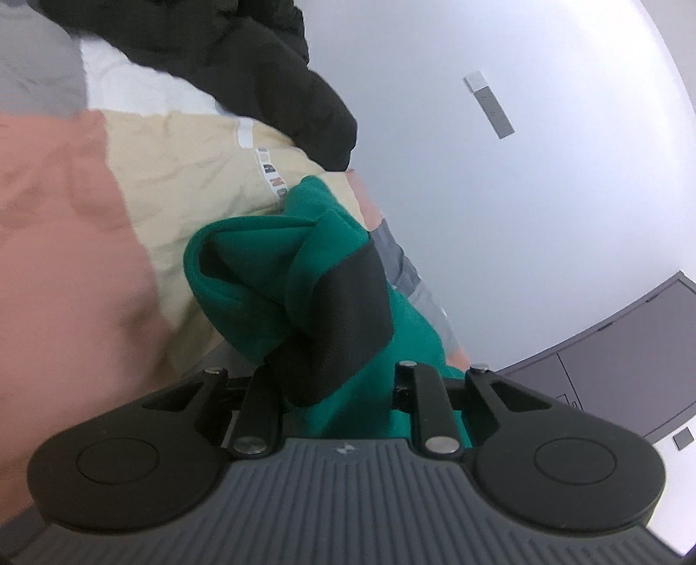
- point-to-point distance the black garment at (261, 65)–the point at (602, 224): 1.681 metres.
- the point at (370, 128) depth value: 1.411 metres.
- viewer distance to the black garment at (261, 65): 0.368 metres.
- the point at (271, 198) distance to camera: 0.361 metres.
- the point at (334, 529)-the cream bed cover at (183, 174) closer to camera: The point at (334, 529).
